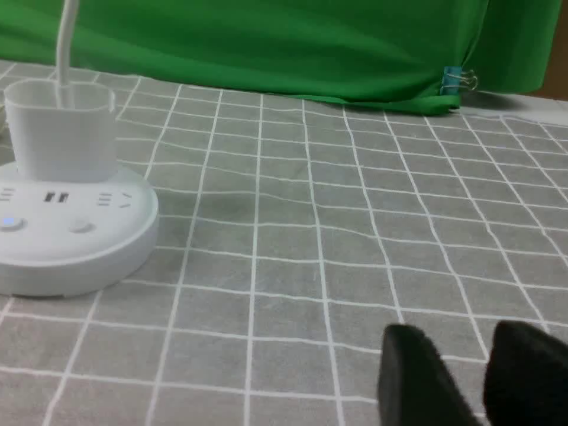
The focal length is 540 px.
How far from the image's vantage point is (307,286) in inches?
14.59

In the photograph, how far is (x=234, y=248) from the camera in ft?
1.285

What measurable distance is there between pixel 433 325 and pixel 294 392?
4.51 inches

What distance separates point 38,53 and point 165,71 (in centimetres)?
15.0

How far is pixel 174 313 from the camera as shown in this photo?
0.329 m

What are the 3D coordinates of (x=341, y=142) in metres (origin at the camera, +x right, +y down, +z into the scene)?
(0.060, -0.075, 0.572)

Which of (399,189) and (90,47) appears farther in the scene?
(90,47)

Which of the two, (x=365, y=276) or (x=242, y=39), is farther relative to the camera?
(x=242, y=39)

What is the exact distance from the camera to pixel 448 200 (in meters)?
0.500

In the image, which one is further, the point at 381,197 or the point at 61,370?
the point at 381,197

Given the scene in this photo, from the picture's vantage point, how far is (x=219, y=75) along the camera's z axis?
658 millimetres

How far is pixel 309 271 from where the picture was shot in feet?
1.257

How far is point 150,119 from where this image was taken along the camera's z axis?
55.2 centimetres

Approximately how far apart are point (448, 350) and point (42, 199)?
0.282 meters

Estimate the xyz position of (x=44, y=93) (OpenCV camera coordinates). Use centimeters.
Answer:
(-16.6, -8.2, 36.3)

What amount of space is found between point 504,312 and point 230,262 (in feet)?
0.633

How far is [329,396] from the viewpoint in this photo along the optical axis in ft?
0.973

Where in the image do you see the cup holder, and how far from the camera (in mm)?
[60,131], 353 mm
